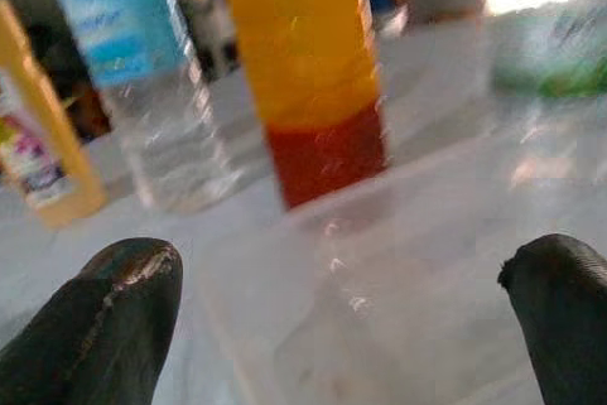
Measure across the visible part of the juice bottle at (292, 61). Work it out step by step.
Actual size ≈ 6.0 cm
Endpoints: (246, 73), (372, 42)
Size in pixels = √((372 - 246)² + (73 - 42)²) = 130 px
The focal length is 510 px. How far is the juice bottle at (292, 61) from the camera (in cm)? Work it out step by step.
Depth = focal length · actual size / size in pixels = 510 · 6.0 / 130 = 23.5 cm
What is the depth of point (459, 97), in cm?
39.7
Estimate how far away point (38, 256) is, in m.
0.34
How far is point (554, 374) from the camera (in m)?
0.08
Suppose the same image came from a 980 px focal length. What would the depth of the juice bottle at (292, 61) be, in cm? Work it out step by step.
Depth = focal length · actual size / size in pixels = 980 · 6.0 / 130 = 45.2 cm
